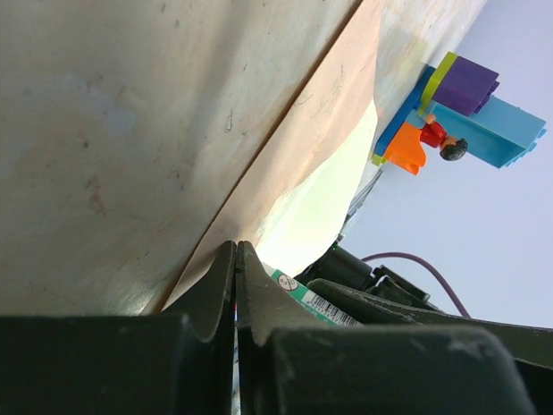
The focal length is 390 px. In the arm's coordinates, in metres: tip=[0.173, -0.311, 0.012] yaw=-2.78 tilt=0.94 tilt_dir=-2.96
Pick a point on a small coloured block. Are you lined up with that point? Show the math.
Small coloured block: at (467, 86)
Where the gripper would land, going straight down: (228, 245)
Error right in the image ≈ 0.292 m
Error up in the image ≈ -0.102 m, ignoring height (the point only appears above the landing spot because of the viewpoint)
Image right, in the arm's axes = (cos(yaw), sin(yaw)) = (cos(-2.78), sin(-2.78)) = (-0.935, -0.354)
Image up, in the arm's axes = (-sin(yaw), cos(yaw)) = (0.354, -0.935)
Move = error right × image right + error up × image up = 0.292 × (-0.935, -0.354) + (-0.102) × (0.354, -0.935) = (-0.309, -0.008) m
Goal = tip + move = (0.173, -0.311) + (-0.309, -0.008) = (-0.136, -0.319) m
Length of the move = √((-0.309)² + (-0.008)²) = 0.309 m
Lined up (within 0.02 m)? 0.309 ≥ 0.02, so no
